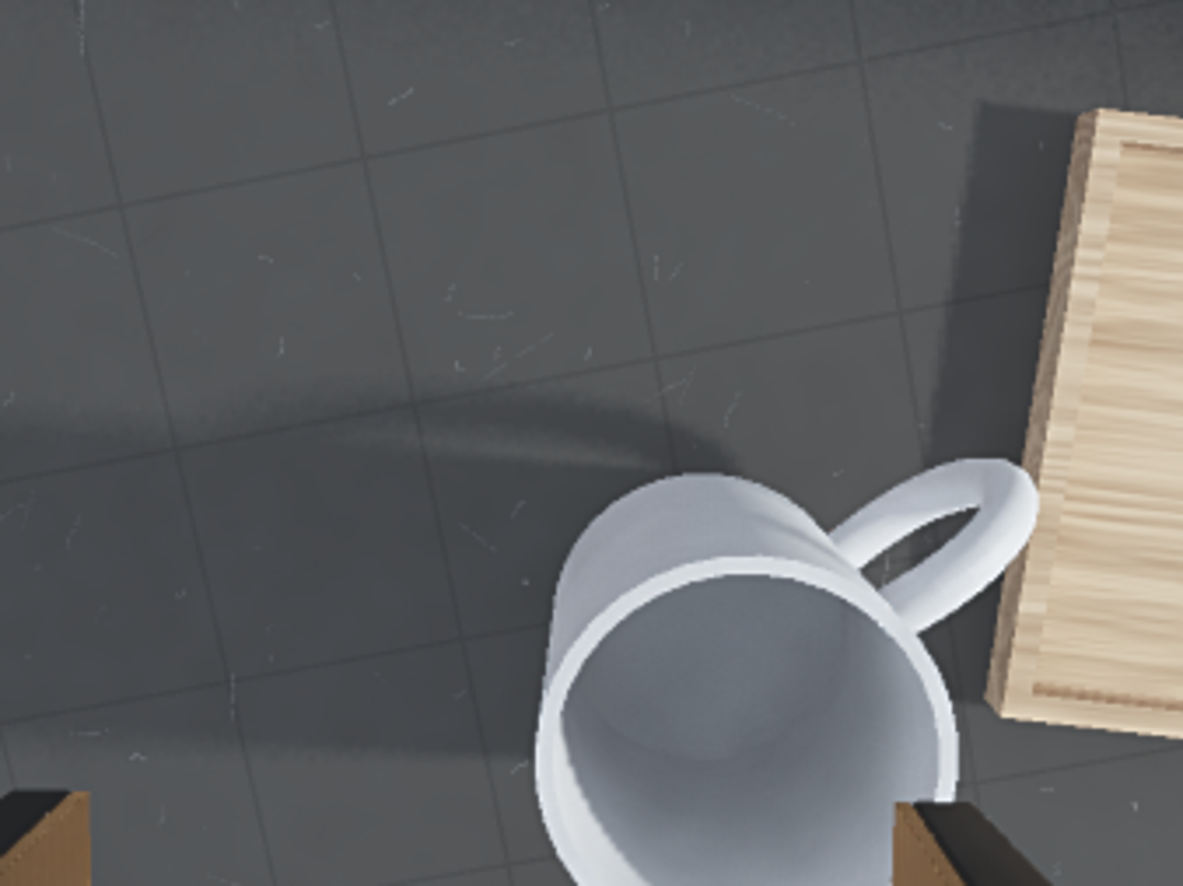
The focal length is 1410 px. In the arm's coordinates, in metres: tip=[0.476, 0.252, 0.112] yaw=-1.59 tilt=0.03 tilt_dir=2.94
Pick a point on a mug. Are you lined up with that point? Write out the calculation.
Mug: at (754, 705)
Spot straight below the gripper: (548, 551)
Gap right in the picture ≈ 0.049 m
Gap up in the picture ≈ -0.036 m
Picture right, in the arm's axes = (cos(yaw), sin(yaw)) = (cos(-1.59), sin(-1.59)) = (-0.019, -1.000)
Picture up, in the arm's axes = (-sin(yaw), cos(yaw)) = (1.000, -0.019)
Move = gap right × picture right + gap up × picture up = 0.049 × (-0.019, -1.000) + (-0.036) × (1.000, -0.019) = (-0.037, -0.048) m
Goal = tip + move = (0.476, 0.252) + (-0.037, -0.048) = (0.439, 0.204) m
Distance to move = √((-0.037)² + (-0.048)²) = 0.061 m
Lined up (within 0.02 m)? 0.061 ≥ 0.02, so no
